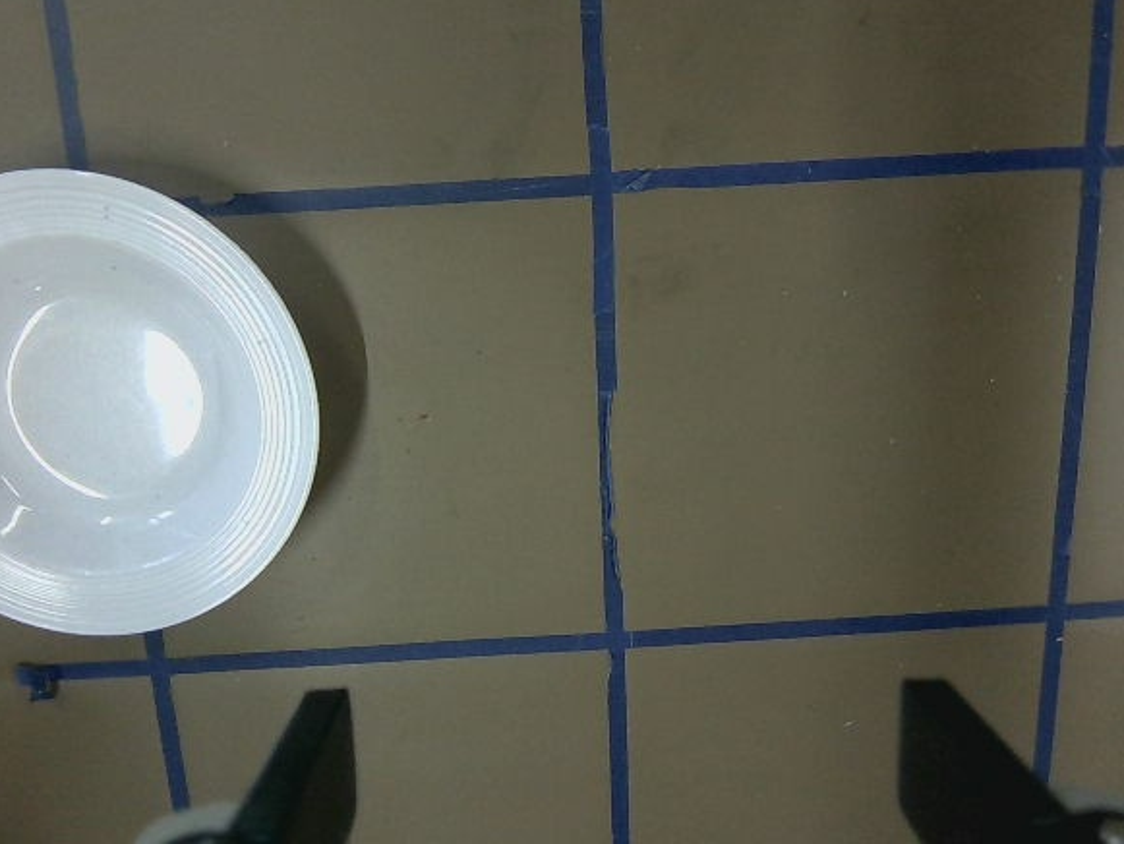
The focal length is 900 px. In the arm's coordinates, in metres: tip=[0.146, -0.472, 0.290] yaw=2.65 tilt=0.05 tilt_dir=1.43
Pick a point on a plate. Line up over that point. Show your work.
Plate: at (126, 397)
Spot straight below the gripper: (568, 401)
Error right in the image ≈ -0.217 m
Error up in the image ≈ 0.010 m
Image right, in the arm's axes = (cos(yaw), sin(yaw)) = (cos(2.65), sin(2.65)) = (-0.882, 0.472)
Image up, in the arm's axes = (-sin(yaw), cos(yaw)) = (-0.472, -0.882)
Move = error right × image right + error up × image up = -0.217 × (-0.882, 0.472) + 0.010 × (-0.472, -0.882) = (0.187, -0.111) m
Goal = tip + move = (0.146, -0.472) + (0.187, -0.111) = (0.333, -0.583) m
Distance to move = √(0.187² + (-0.111)²) = 0.217 m
Already lined up (within 0.02 m)? 0.217 ≥ 0.02, so no
